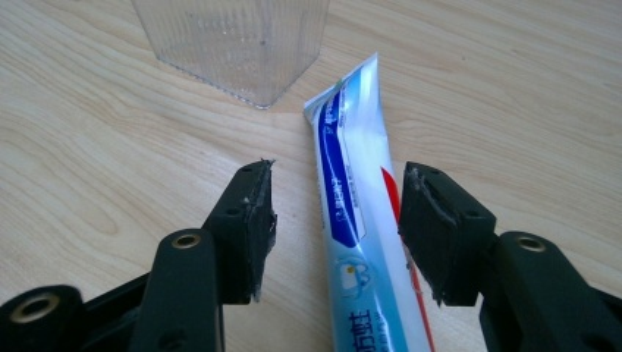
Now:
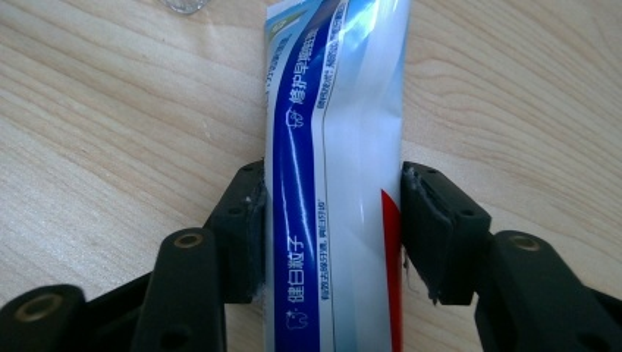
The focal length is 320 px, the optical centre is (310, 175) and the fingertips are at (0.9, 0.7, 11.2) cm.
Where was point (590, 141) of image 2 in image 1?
[527, 156]
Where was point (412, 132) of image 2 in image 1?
[403, 157]
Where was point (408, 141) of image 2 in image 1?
[401, 161]
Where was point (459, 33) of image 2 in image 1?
[422, 106]
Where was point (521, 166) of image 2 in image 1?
[482, 172]
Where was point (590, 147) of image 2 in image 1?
[529, 160]
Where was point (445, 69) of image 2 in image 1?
[416, 124]
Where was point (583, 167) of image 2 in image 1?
[527, 172]
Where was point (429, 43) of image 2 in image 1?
[404, 112]
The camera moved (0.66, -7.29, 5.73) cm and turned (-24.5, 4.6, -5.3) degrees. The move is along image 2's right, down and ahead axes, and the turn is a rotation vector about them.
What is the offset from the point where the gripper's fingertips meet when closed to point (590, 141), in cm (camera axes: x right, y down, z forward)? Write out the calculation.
Same point in image 1: (527, 156)
Lens distortion: small
Corrected for the turn = (527, 156) rotated by (24.5, -4.6, 5.3) degrees = (520, 33)
Parallax in y = 33 - 141 = -108 px
Pixels from centre = 33 - 175 = -142 px
Depth = (focal length * move down - pixels from centre * move ahead) / parallax = (320 * (-7.29) - (-142) * 5.73) / (-108) = (-2332.8 - (-813.66)) / (-108) = -1519.14 / (-108) = 14.1 cm
Right of the camera ≈ 12.5 cm
Down from the camera ≈ -1.5 cm
Offset = (right, down, depth) - fingertips = (12.5, -1.5, 14.1) - (0.9, 0.7, 11.2) = (11.6, -2.2, 2.9) cm
Would closing now pinch that exact spot? no
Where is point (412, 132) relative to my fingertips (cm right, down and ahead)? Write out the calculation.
Same point in image 1: (403, 157)
Lens distortion: small
Corrected for the turn = (403, 157) rotated by (24.5, -4.6, 5.3) degrees = (393, 18)
Parallax in y = 18 - 132 = -114 px
Pixels from centre = 18 - 175 = -157 px
Depth = (focal length * move down - pixels from centre * move ahead) / parallax = (320 * (-7.29) - (-157) * 5.73) / (-114) = (-2332.8 - (-899.61)) / (-114) = -1433.19 / (-114) = 12.6 cm
Right of the camera = (x - centre x) * depth / focal length = (412 - 310) * 12.6 / 320 = 4.0 cm
Down from the camera = (y - centre y) * depth / focal length = (132 - 175) * 12.6 / 320 = -1.7 cm
Offset = (right, down, depth) - fingertips = (4.0, -1.7, 12.6) - (0.9, 0.7, 11.2) = (3.1, -2.4, 1.4) cm
Would closing now pinch that exact spot? no
